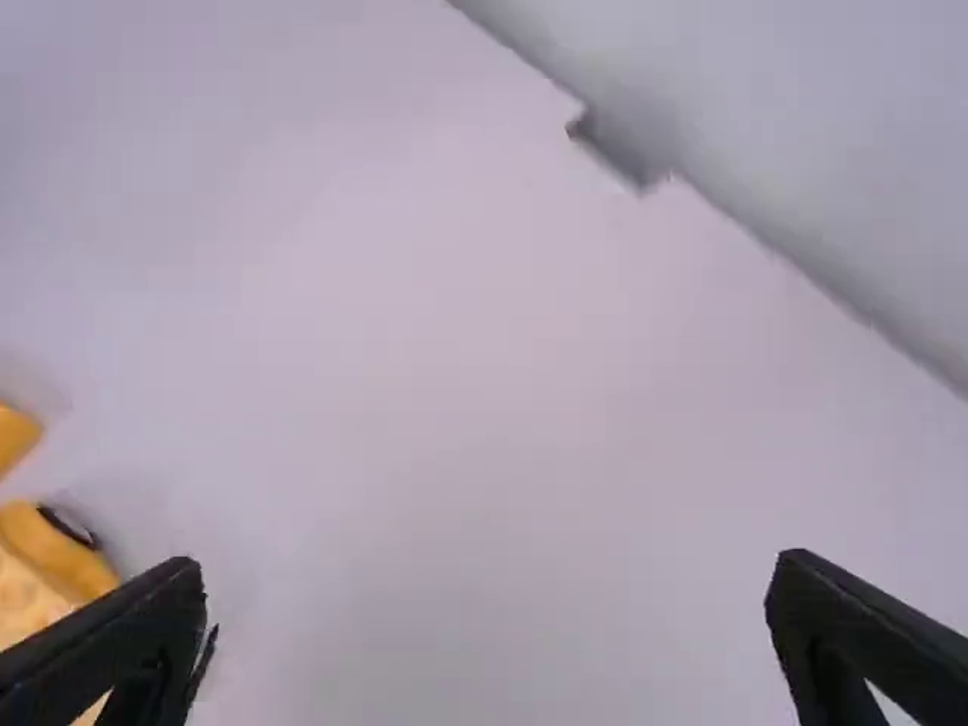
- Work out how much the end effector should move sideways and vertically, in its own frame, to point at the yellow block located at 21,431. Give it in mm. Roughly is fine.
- 193 millimetres to the left; 56 millimetres down
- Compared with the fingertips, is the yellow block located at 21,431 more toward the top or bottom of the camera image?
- top
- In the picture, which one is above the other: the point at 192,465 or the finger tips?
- the point at 192,465
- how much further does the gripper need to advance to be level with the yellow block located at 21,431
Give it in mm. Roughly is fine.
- 135 millimetres
